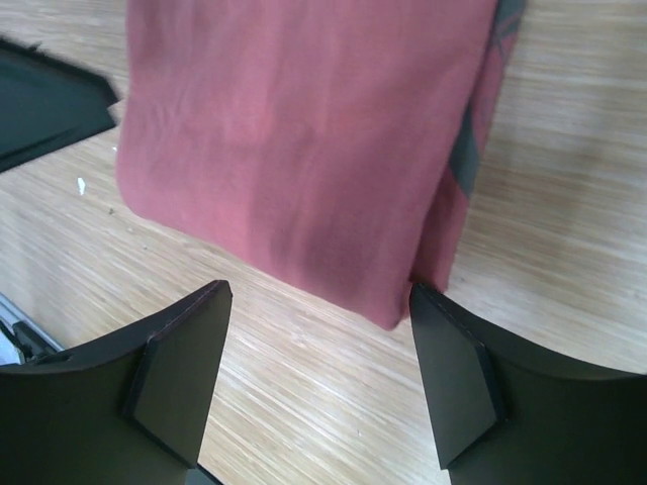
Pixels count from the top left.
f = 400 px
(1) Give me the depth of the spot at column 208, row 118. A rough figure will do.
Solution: approximately 204 mm
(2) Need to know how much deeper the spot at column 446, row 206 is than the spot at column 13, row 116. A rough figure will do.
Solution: approximately 34 mm
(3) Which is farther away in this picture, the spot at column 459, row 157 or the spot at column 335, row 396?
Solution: the spot at column 335, row 396
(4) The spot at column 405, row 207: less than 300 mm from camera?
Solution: yes
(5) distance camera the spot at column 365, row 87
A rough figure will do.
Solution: approximately 157 mm
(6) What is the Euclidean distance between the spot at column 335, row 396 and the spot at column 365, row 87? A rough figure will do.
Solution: approximately 173 mm
